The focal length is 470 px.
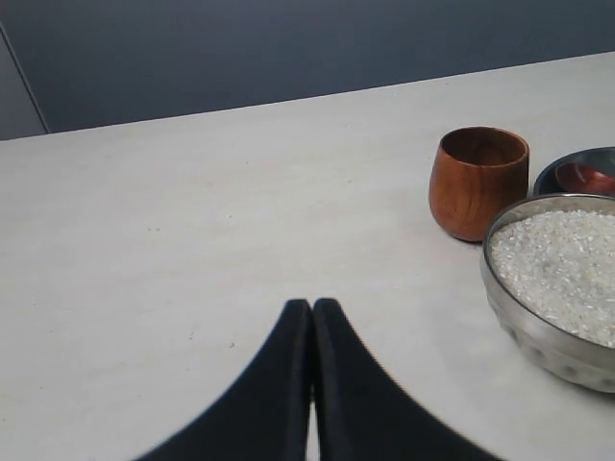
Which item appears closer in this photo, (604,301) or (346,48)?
(604,301)

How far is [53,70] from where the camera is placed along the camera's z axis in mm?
886

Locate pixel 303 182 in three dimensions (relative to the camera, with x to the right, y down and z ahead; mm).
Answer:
(-3, -28, 494)

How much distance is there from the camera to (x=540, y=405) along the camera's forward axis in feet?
0.907

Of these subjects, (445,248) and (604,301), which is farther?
(445,248)

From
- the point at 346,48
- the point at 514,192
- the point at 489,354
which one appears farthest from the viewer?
the point at 346,48

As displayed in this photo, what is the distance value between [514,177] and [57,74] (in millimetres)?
849

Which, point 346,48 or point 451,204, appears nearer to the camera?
point 451,204

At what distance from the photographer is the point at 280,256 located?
1.314 feet

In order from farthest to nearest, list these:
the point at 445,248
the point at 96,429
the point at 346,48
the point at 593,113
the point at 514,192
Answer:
the point at 346,48
the point at 593,113
the point at 445,248
the point at 514,192
the point at 96,429

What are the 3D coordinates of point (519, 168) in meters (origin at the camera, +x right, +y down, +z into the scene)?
(0.157, -0.030, 0.351)

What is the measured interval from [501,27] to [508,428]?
0.882 m

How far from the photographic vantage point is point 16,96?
0.895 m

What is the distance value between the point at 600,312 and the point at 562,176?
217 millimetres

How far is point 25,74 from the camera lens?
0.880 metres

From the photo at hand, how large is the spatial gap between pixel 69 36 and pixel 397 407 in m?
0.959

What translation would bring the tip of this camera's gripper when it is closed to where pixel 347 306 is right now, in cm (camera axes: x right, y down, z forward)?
(2.9, 4.0, 22.9)

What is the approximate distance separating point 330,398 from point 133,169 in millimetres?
519

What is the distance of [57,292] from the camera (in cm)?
38.7

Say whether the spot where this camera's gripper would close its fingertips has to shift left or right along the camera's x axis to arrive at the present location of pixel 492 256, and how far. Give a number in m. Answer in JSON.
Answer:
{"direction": "right", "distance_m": 0.114}

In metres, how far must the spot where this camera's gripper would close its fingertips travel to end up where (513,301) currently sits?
0.177

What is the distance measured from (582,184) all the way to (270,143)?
0.330 metres

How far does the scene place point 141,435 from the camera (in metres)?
0.280

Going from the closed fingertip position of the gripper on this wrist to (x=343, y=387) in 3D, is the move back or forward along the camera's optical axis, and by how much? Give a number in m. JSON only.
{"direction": "back", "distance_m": 0.043}

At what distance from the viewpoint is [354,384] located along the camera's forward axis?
7.8 cm

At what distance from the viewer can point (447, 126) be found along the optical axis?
1.871 feet

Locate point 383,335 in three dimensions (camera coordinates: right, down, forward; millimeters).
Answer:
(53, 87, 325)
